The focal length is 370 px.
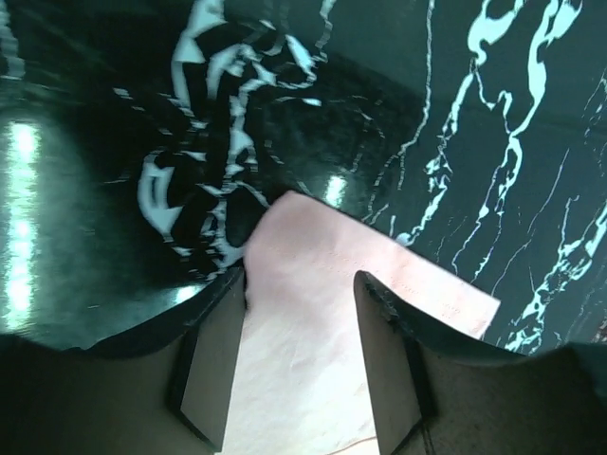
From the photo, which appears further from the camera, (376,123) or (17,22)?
(376,123)

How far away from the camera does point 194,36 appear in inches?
4.39

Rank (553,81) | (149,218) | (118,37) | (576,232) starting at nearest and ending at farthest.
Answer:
(118,37) → (149,218) → (553,81) → (576,232)

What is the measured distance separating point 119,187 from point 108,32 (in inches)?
1.78

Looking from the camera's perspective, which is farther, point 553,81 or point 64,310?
point 553,81

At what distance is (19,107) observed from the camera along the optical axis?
0.331 ft

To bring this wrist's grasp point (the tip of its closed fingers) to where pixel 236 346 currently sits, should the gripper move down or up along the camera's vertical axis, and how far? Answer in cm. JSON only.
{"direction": "down", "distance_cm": 2.0}

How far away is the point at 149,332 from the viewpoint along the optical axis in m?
0.08

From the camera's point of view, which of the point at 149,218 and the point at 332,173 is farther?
the point at 332,173

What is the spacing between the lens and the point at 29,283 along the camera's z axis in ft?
0.40

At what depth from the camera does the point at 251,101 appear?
0.13 meters

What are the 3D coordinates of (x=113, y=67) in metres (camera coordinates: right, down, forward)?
(-0.055, -0.047, 0.106)

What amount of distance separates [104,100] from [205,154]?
0.03 meters

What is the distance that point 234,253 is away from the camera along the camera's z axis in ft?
0.49

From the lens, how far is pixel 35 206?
0.11 meters

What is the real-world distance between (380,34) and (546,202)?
0.532 feet

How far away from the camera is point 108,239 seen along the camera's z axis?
0.12 m

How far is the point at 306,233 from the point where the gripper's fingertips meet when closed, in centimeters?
2.0

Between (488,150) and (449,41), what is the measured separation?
6.2 centimetres

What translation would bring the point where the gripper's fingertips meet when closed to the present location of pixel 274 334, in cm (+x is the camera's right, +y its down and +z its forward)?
(-1.2, 2.9, 2.3)

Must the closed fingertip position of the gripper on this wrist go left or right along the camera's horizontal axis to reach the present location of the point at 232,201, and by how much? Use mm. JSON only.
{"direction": "left", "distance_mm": 25}

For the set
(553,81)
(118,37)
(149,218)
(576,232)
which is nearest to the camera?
(118,37)

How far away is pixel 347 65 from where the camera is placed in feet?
0.45

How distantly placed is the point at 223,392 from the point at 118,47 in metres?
0.10

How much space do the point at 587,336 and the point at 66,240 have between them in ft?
1.40

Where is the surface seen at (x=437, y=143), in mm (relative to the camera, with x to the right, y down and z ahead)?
(61, -40, 170)

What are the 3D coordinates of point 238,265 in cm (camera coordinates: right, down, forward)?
(-2.7, 1.4, 15.1)
